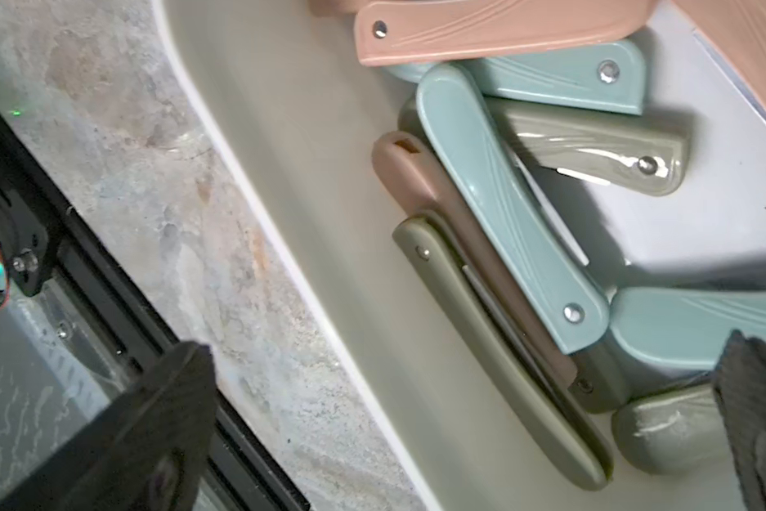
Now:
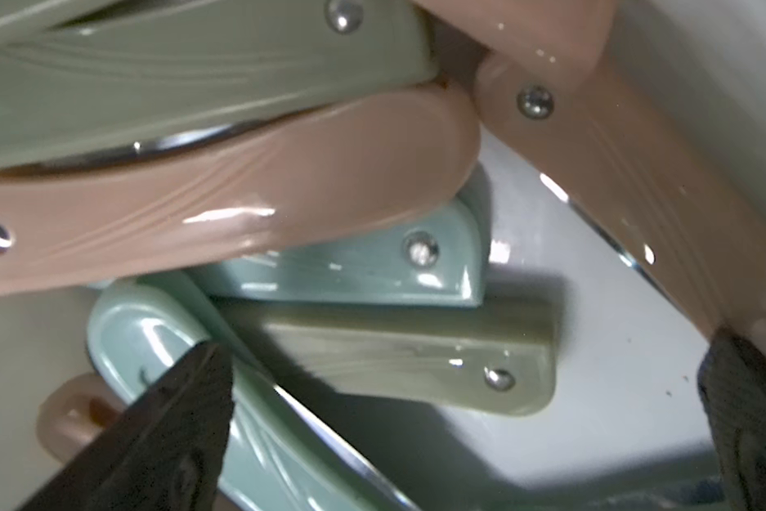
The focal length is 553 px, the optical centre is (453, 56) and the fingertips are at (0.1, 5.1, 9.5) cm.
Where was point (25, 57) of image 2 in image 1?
out of view
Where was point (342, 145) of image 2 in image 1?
out of view
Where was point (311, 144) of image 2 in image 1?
out of view
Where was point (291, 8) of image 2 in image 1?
out of view
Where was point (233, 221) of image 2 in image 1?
[507, 31]
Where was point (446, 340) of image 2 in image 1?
[616, 133]
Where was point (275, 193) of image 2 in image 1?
[534, 16]
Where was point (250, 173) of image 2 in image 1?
[524, 2]
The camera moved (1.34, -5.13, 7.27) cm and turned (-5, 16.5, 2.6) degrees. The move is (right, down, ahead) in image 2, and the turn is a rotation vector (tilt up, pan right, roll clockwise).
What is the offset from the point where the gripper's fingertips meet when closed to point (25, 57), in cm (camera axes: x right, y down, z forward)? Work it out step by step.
In image 1: out of view, so can't triangulate
Depth ≈ 8.8 cm
Right of the camera = (x − centre x) × depth ÷ focal length = (25 − 453) × 8.8 ÷ 553 = -6.8 cm
Down from the camera = (y − centre y) × depth ÷ focal length = (57 − 56) × 8.8 ÷ 553 = 0.0 cm
From the fingertips = (right, down, depth) − fingertips = (-6.8, 0.0, 8.8) − (0.1, 5.1, 9.5) = (-6.9, -5.1, -0.7) cm
Between the fingers? no
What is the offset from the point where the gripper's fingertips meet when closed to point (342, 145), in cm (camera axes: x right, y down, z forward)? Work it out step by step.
In image 1: out of view, so can't triangulate
Depth ≈ 8.8 cm
Right of the camera = (x − centre x) × depth ÷ focal length = (342 − 453) × 8.8 ÷ 553 = -1.8 cm
Down from the camera = (y − centre y) × depth ÷ focal length = (145 − 56) × 8.8 ÷ 553 = 1.4 cm
From the fingertips = (right, down, depth) − fingertips = (-1.8, 1.4, 8.8) − (0.1, 5.1, 9.5) = (-1.9, -3.7, -0.7) cm
Between the fingers? no
